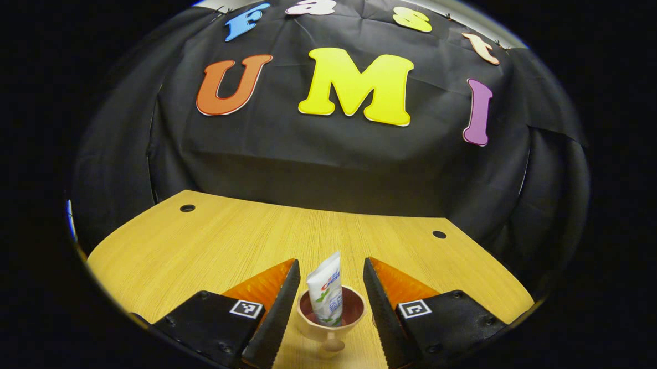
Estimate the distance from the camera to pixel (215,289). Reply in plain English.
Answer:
The picture puts pixel (215,289) at a depth of 19.1 centimetres.
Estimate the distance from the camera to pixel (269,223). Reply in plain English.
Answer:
The picture puts pixel (269,223) at a depth of 43.9 centimetres.
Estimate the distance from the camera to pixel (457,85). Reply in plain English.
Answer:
The picture puts pixel (457,85) at a depth of 43.6 centimetres.
